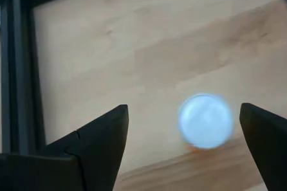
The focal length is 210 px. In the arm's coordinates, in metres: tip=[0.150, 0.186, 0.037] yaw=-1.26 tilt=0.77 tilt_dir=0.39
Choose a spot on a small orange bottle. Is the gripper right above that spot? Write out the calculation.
Small orange bottle: pixel (206, 121)
Spot straight below the gripper: (184, 113)
Offset right in the image: about 0.010 m
Offset up in the image: about -0.005 m
Image right, in the arm's axes = (cos(yaw), sin(yaw)) = (cos(-1.26), sin(-1.26)) = (0.306, -0.952)
Image up, in the arm's axes = (-sin(yaw), cos(yaw)) = (0.952, 0.306)
Move = offset right * image right + offset up * image up = 0.010 * (0.306, -0.952) + (-0.005) * (0.952, 0.306) = (-0.002, -0.011) m
New position = tip + move = (0.150, 0.186) + (-0.002, -0.011) = (0.148, 0.175) m
Length of the move = sqrt((-0.002)^2 + (-0.011)^2) = 0.011 m
Lined up (within 0.02 m)? 0.011 < 0.02, so yes
